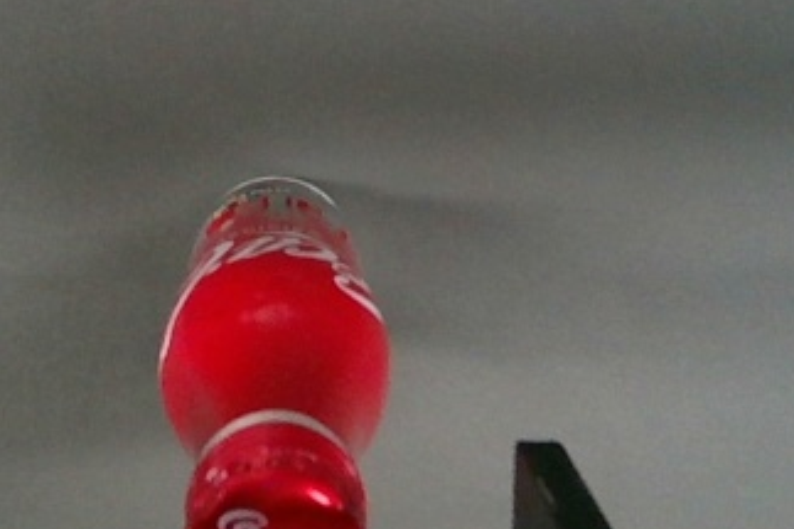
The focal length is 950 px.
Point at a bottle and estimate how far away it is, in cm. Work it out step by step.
Pixel: (276, 340)
Edges: (165, 407), (382, 407)
Size in pixels = 382 - 165 = 217 px
Physical size: about 4.3 cm
Distance = focal length * physical size / size in pixels = 950 * 4.3 / 217 = 18.8 cm
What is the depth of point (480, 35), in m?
0.306
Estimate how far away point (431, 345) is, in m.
0.316
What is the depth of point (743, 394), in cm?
32.1
